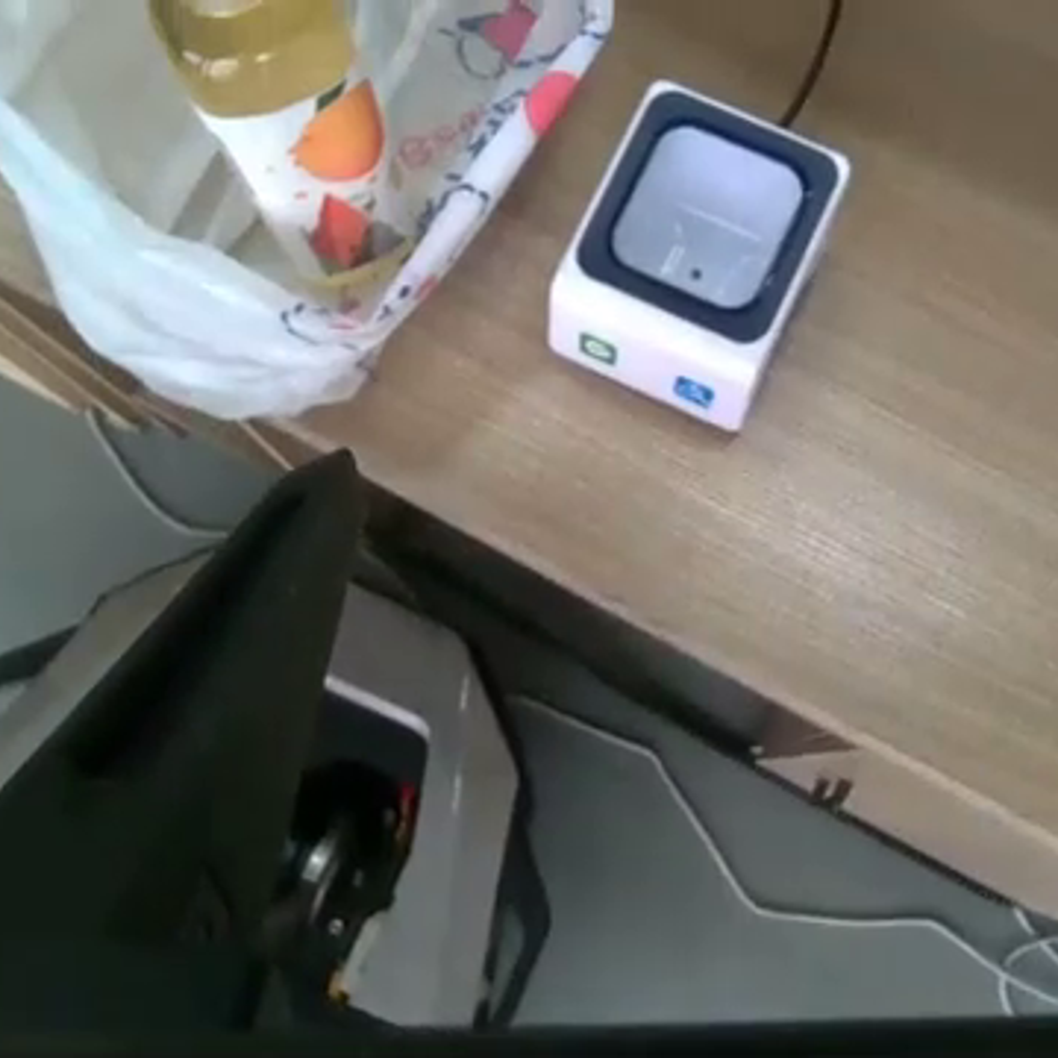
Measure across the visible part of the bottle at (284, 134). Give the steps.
Real span: about 5.6 cm
Edges: (232, 161), (371, 91)
Apparent span = sqrt((371 - 232)^2 + (161 - 91)^2) = 156 px
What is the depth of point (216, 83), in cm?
31.3
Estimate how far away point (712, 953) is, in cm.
106.1
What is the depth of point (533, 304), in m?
0.447
